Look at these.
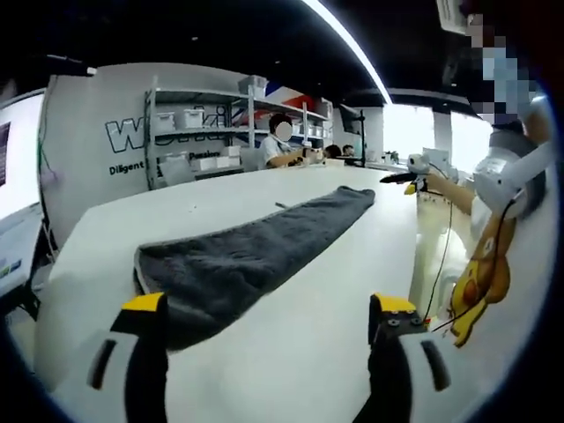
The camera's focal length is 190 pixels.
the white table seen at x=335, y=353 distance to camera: 14 centimeters
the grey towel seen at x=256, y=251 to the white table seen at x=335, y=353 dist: 19 centimeters
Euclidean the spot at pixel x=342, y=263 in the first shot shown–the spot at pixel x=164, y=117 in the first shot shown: 229 centimeters
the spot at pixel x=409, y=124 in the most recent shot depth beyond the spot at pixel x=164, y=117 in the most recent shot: 244 centimeters
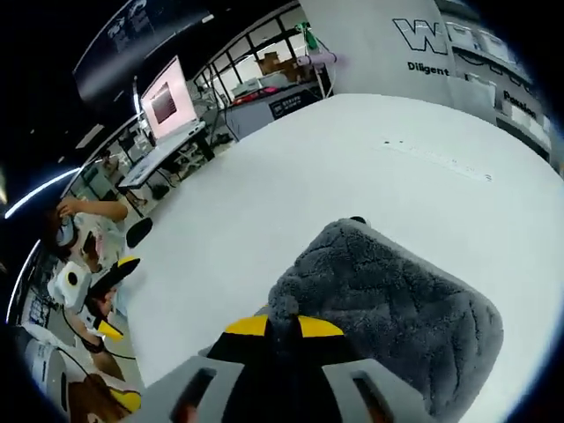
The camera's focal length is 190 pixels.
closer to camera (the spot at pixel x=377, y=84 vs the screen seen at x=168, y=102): the screen seen at x=168, y=102
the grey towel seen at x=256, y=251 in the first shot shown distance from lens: 28 centimeters
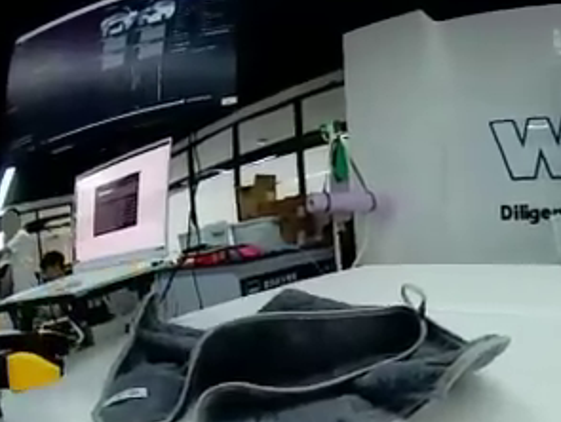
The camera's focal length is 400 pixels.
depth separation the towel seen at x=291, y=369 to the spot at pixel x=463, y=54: 226 centimeters
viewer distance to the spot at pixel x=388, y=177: 281 centimeters
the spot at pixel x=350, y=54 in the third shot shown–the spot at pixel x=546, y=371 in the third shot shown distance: 306 centimeters
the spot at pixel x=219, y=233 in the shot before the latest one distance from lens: 25 centimeters
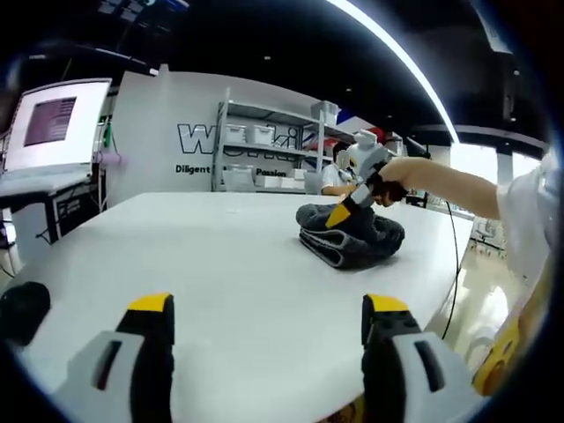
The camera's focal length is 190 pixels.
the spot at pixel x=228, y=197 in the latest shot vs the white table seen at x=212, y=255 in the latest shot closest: the white table seen at x=212, y=255 in the latest shot
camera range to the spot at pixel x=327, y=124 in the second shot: 41 centimeters
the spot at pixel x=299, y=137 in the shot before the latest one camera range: 425 centimeters
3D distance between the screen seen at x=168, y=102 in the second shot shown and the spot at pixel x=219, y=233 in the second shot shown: 48 centimeters
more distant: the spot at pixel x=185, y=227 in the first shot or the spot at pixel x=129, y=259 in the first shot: the spot at pixel x=185, y=227 in the first shot
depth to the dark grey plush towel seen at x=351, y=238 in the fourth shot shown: 27 centimeters
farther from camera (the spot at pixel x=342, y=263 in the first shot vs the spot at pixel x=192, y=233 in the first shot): the spot at pixel x=192, y=233 in the first shot
